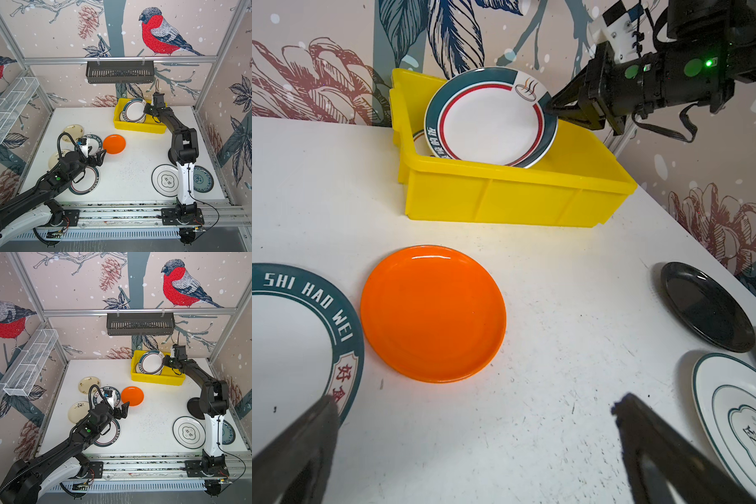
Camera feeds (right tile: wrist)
<question>What lateral offset separates the bright yellow rectangular plastic bin located at <505, 198> from the gripper's fingertips (millimetres)?</question>
<answer>Close to 43 millimetres to the right.</answer>
<question>Compute the distance between the fingertips and the glossy round orange plate located at <433, 312>. Measure in millimetres.</question>
<answer>Distance is 212 millimetres.</answer>
